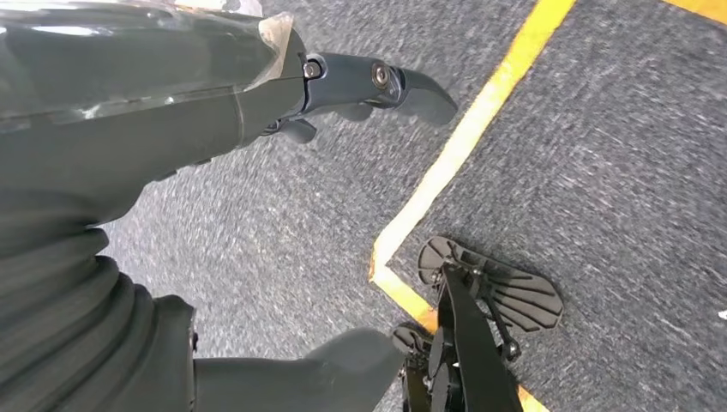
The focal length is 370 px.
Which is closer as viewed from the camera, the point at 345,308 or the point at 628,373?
the point at 628,373

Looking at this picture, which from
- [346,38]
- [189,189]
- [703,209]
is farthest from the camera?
[189,189]

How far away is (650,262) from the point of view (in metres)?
0.257

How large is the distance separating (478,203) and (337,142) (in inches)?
5.52

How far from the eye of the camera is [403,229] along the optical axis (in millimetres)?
337

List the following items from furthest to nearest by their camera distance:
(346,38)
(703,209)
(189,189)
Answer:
1. (189,189)
2. (346,38)
3. (703,209)

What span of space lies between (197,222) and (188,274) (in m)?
0.078

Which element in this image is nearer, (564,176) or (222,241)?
(564,176)

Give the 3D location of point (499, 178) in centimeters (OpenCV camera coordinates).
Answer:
(10.7, -2.4, 29.2)

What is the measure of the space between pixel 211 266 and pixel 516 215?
0.361 metres

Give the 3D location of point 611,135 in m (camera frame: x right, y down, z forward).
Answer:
(0.171, -0.051, 0.253)

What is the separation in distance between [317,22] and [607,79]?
238mm

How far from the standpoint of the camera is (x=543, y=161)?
276mm

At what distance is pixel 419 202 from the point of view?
326 millimetres

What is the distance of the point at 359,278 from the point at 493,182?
0.517 ft

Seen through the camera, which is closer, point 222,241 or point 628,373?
point 628,373

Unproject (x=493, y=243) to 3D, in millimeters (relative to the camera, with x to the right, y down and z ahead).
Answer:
(106, 28, 303)

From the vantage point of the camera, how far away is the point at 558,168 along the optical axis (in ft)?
0.893

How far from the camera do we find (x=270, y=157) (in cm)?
38.9

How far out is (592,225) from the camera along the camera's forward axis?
26.9 centimetres

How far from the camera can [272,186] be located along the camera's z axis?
39.5cm

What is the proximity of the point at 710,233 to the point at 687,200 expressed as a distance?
2.5cm

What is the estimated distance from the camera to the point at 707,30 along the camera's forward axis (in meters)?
0.222
